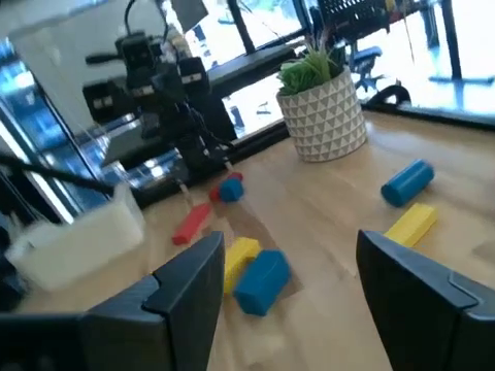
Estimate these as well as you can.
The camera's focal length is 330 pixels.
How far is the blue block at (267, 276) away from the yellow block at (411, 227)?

5.9 in

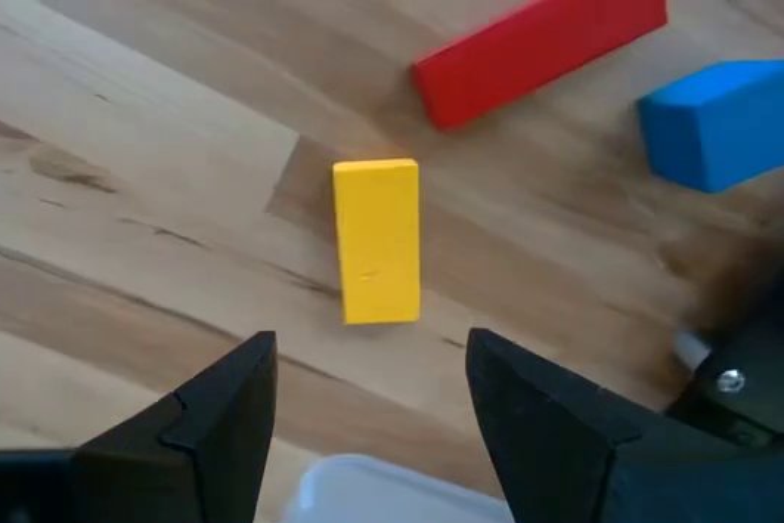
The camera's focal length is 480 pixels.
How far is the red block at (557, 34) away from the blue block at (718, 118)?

2.2 in

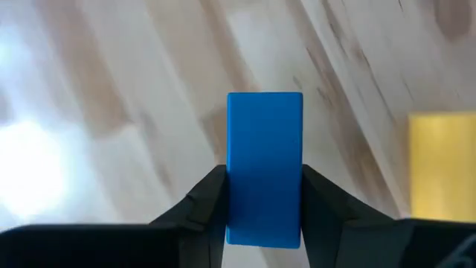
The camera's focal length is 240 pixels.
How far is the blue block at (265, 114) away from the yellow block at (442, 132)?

3.3 in

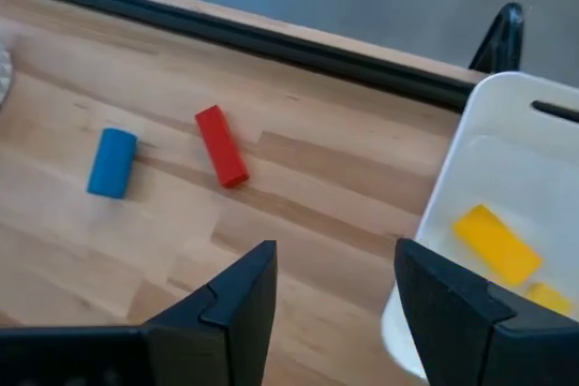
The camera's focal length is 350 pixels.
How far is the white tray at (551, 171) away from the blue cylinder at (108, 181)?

15.1 in

